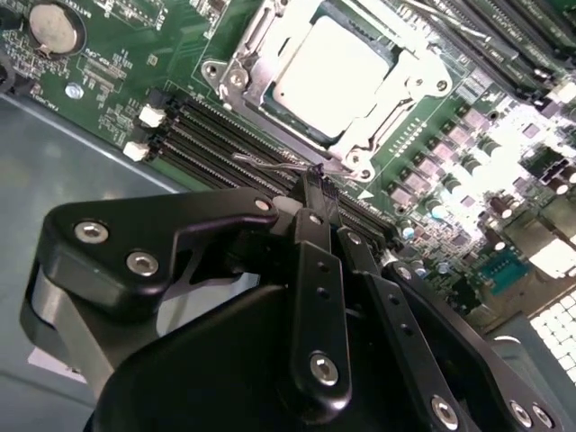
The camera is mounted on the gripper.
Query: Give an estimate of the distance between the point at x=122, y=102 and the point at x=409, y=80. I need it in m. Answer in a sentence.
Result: The point at x=122, y=102 and the point at x=409, y=80 are 0.139 m apart.
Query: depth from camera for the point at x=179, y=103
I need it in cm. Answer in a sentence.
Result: Measured from the camera, the point at x=179, y=103 is 16.4 cm away.
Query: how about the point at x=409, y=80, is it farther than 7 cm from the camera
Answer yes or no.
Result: Yes.
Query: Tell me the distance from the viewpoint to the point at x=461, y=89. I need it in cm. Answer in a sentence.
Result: The distance from the camera to the point at x=461, y=89 is 16.9 cm.
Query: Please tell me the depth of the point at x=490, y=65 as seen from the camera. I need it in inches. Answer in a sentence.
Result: The z-distance from the camera to the point at x=490, y=65 is 6.3 in.
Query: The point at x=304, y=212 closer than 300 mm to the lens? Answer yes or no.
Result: Yes.
